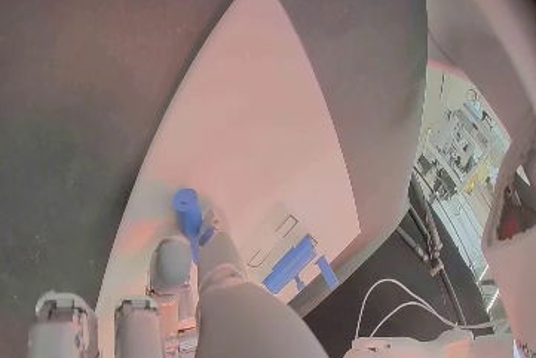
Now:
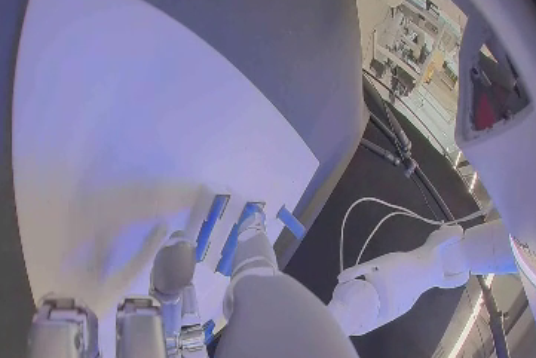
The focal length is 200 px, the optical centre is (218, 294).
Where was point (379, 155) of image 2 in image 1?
[410, 247]
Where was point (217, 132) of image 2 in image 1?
[306, 166]
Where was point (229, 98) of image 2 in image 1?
[322, 145]
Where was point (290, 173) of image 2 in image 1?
[338, 227]
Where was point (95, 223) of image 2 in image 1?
[207, 184]
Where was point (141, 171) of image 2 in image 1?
[253, 165]
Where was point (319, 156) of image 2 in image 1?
[362, 225]
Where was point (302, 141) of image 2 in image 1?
[354, 204]
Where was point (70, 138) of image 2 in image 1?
[226, 107]
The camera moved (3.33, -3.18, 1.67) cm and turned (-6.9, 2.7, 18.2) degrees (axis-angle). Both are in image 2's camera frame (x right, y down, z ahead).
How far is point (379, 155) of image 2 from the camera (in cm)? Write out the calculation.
In image 1: (410, 247)
Lens distortion: too large to triangulate
Depth ≈ 50.5 cm
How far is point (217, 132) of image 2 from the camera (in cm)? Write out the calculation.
In image 1: (306, 166)
Lens distortion: too large to triangulate
Depth ≈ 11.2 cm
